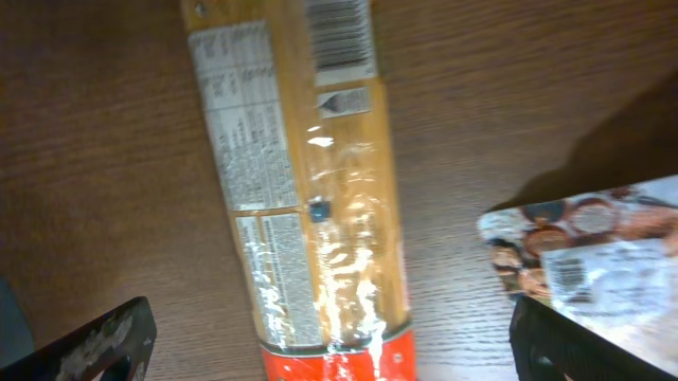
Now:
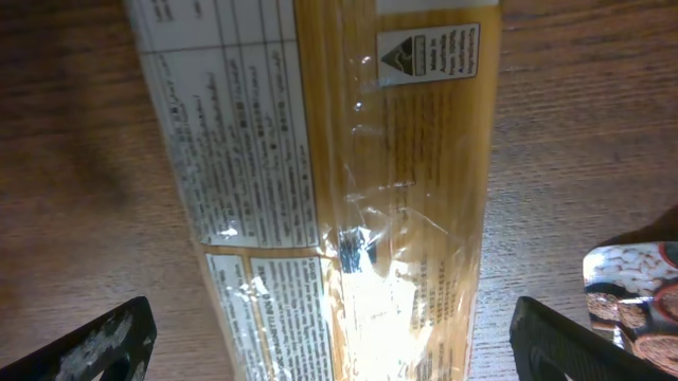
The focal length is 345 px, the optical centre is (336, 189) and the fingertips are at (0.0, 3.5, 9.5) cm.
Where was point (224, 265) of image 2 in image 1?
[246, 223]
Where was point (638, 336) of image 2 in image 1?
[521, 273]
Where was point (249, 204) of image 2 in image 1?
[259, 184]
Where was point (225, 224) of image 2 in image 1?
[246, 197]
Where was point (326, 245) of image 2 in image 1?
[302, 205]
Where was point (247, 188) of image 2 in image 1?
[258, 175]
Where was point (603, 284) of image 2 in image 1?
[492, 239]
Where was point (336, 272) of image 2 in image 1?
[309, 222]
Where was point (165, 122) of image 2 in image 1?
[217, 143]
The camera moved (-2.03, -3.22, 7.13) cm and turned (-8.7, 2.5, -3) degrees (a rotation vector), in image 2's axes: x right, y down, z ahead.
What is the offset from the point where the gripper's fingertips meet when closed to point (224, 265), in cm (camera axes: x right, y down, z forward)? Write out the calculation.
In image 1: (246, 223)
Lens distortion: small
With the camera's turn undone = (246, 223) rotated by (8.7, -2.5, 3) degrees = (230, 165)
Shift in y = 165 - 265 = -100 px
Pixels from centre = 165 - 189 = -24 px
Depth = (focal length × move down - pixels from centre × move ahead) / shift = (345 × (-3.22) - (-24) × 7.13) / (-100) = (-1110.9 - (-171.12)) / (-100) = -939.78 / (-100) = 9.4 cm
Right of the camera = (x - centre x) × depth / focal length = (224 - 336) × 9.4 / 345 = -3.1 cm
Down from the camera = (y - centre y) × depth / focal length = (265 - 189) × 9.4 / 345 = 2.1 cm
Offset = (right, down, depth) - fingertips = (-3.1, 2.1, 9.4) - (0.0, 3.5, 9.5) = (-3.1, -1.4, -0.1) cm
Would closing now pinch that exact spot? maybe
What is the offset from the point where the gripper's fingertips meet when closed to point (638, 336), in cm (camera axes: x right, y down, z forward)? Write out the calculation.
In image 1: (521, 273)
Lens distortion: small
With the camera's turn undone = (521, 273) rotated by (8.7, -2.5, 3) degrees = (494, 227)
Shift in x = 494 - 638 = -144 px
Pixels from centre = 494 - 336 = 158 px
Depth = (focal length × move right - pixels from centre × move ahead) / shift = (345 × (-2.03) - 158 × 7.13) / (-144) = (-700.35 - 1126.54) / (-144) = -1826.89 / (-144) = 12.7 cm
Right of the camera ≈ 11.3 cm
Down from the camera ≈ 5.5 cm
Offset = (right, down, depth) - fingertips = (11.3, 5.5, 12.7) - (0.0, 3.5, 9.5) = (11.3, 2.0, 3.2) cm
Would closing now pinch that exact spot? no
